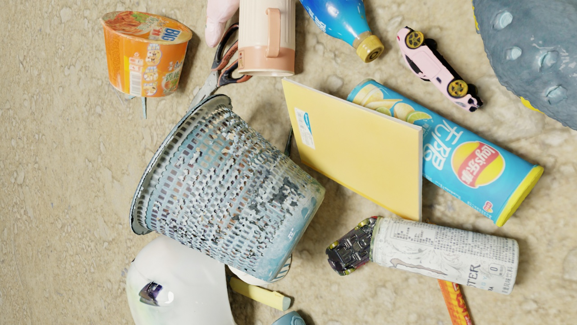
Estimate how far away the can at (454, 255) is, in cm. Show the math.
Opposite edges: (372, 239), (517, 269)
Actual size parallel to the image plane ≈ 16.3 cm
Apparent size = √((517 - 372)² + (269 - 239)²) = 148 px
Focal length ≈ 410 px
Distance from the camera = focal length · actual size / apparent size = 410 · 16.3 / 148 = 45.2 cm
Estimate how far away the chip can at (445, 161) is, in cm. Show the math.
Opposite edges: (347, 100), (529, 193)
Actual size parallel to the image plane ≈ 22.7 cm
Apparent size = √((529 - 347)² + (193 - 100)²) = 204 px
Distance from the camera = focal length · actual size / apparent size = 410 · 22.7 / 204 = 45.6 cm
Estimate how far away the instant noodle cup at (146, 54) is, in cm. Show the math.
Opposite edges: (104, 37), (191, 37)
Actual size parallel to the image plane ≈ 15.7 cm
Apparent size = 191 - 104 = 87 px
Distance from the camera = focal length · actual size / apparent size = 410 · 15.7 / 87 = 74.0 cm
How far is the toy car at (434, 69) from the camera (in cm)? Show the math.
Opposite edges: (400, 29), (473, 111)
Actual size parallel to the image plane ≈ 12.1 cm
Apparent size = √((473 - 400)² + (111 - 29)²) = 110 px
Distance from the camera = focal length · actual size / apparent size = 410 · 12.1 / 110 = 45.1 cm
